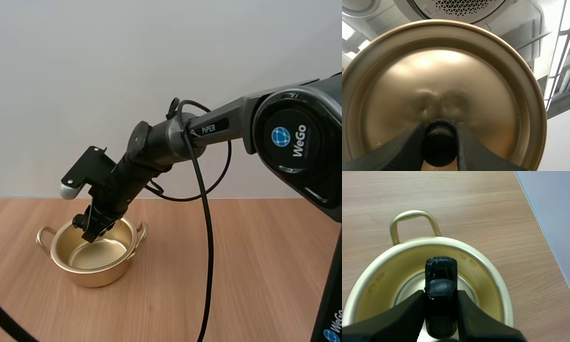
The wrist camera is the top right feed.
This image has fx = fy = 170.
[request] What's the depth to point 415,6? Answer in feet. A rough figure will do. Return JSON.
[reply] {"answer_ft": 4}
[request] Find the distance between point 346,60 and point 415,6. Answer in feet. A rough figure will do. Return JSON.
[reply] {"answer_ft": 6}
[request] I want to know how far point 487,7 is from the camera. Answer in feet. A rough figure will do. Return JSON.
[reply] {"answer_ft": 5}
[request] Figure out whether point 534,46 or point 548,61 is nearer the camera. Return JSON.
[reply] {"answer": "point 534,46"}
